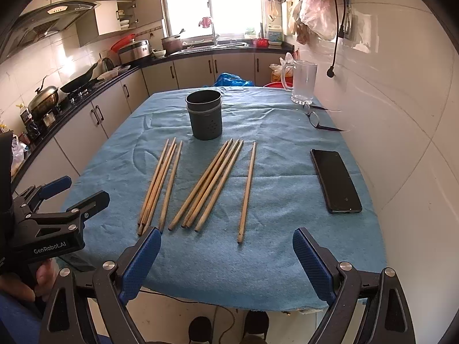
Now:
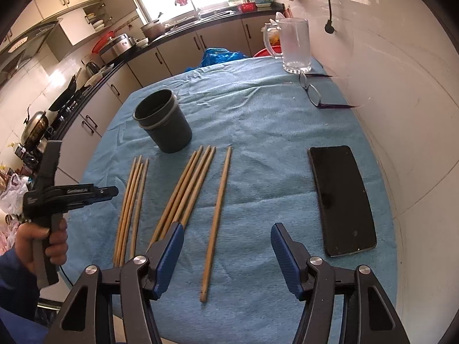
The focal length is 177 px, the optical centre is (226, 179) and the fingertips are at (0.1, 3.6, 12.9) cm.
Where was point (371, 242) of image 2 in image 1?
[358, 208]
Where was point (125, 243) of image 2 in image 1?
[156, 200]
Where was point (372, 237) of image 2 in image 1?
[359, 204]
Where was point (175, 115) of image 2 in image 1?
[218, 111]
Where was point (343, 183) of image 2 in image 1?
[335, 171]
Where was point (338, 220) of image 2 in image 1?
[334, 190]
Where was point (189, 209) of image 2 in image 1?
[225, 177]
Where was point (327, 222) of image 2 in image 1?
[326, 191]
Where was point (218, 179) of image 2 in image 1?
[247, 160]
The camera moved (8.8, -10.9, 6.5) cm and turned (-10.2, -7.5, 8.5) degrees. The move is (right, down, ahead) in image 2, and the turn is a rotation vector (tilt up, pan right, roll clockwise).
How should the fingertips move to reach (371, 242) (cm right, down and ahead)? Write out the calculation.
In image 1: (358, 208)
Lens distortion: too large to triangulate
Depth by eye ≈ 15.3 cm
Right of the camera ≈ 18.0 cm
Down from the camera ≈ 7.8 cm
From the fingertips = (right, down, depth) − fingertips = (18.0, 7.8, 15.3) − (0.1, 3.6, 12.9) = (17.9, 4.2, 2.4) cm
If I closed now, would that point be between the fingertips? no
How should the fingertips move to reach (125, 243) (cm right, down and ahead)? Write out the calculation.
In image 1: (156, 200)
Lens distortion: too large to triangulate
Depth by eye ≈ 25.0 cm
Right of the camera ≈ -17.2 cm
Down from the camera ≈ 10.8 cm
From the fingertips = (right, down, depth) − fingertips = (-17.2, 10.8, 25.0) − (0.1, 3.6, 12.9) = (-17.3, 7.2, 12.1) cm
If I closed now, would that point be between the fingertips? no
